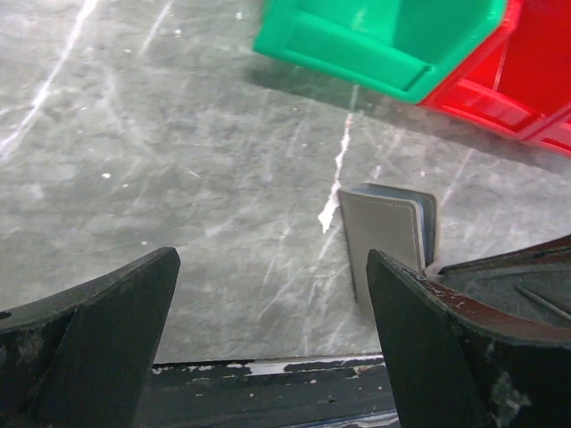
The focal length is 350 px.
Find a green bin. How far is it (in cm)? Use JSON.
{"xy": [391, 57], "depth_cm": 20.5}
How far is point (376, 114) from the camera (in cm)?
26.2
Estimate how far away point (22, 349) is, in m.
0.064
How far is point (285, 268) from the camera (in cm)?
25.6
